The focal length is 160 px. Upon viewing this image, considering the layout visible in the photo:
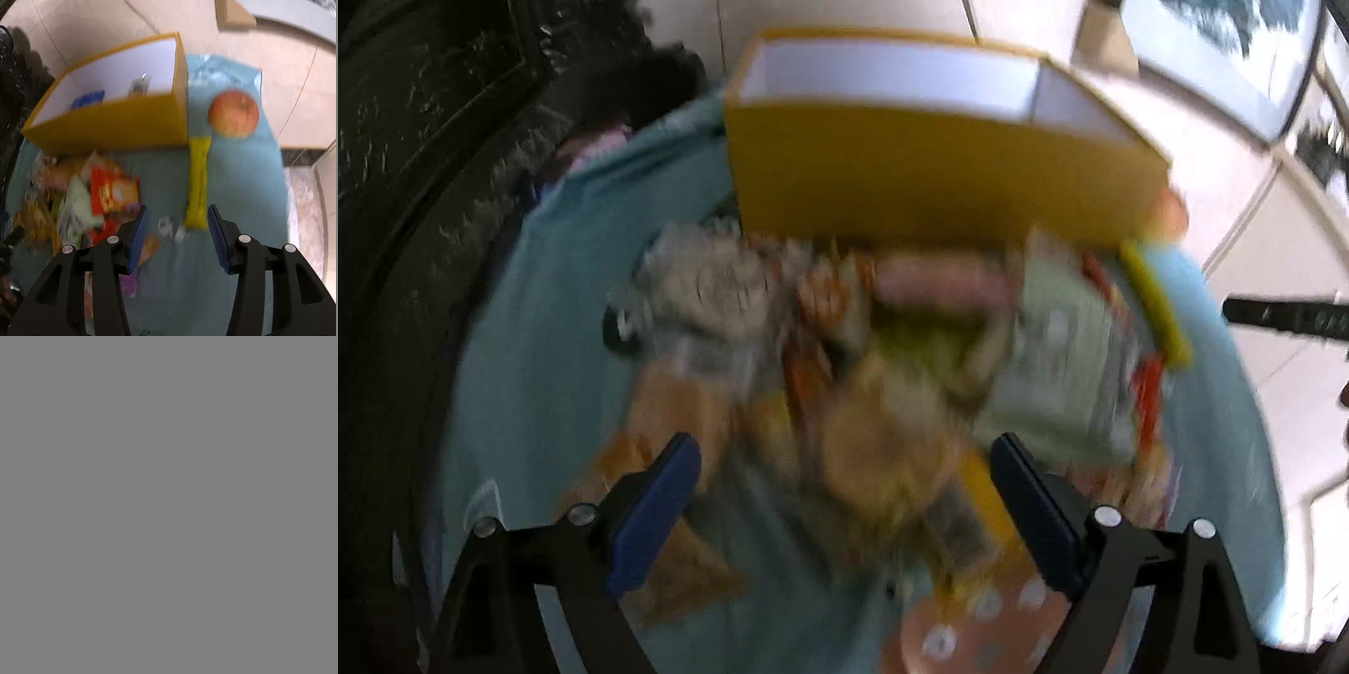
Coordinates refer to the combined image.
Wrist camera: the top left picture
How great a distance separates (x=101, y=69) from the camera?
329 mm

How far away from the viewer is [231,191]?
209 millimetres

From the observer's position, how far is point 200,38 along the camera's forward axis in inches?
12.05

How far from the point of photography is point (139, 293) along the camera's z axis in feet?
0.565

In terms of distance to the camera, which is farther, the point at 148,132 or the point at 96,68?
the point at 96,68

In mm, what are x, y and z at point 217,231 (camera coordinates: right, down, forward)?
(29, 37, 86)

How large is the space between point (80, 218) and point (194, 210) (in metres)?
0.141

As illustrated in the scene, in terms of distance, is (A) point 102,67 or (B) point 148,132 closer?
(B) point 148,132

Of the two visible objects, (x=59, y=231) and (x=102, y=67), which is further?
(x=102, y=67)

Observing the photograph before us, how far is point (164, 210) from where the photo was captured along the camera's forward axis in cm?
22.1

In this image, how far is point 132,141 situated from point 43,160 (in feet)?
0.796

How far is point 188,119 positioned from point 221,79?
14.2cm

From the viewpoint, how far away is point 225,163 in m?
0.228

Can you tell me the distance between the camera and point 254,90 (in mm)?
287

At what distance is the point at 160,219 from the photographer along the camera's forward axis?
0.216m

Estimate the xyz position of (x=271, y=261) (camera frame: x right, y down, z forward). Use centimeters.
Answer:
(5.2, 4.8, 5.8)

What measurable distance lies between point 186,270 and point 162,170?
151 millimetres
